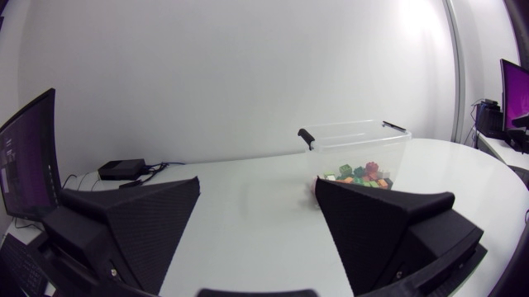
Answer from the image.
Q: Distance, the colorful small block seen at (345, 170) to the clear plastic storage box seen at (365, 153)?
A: 62 mm
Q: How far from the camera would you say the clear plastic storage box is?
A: 368 mm
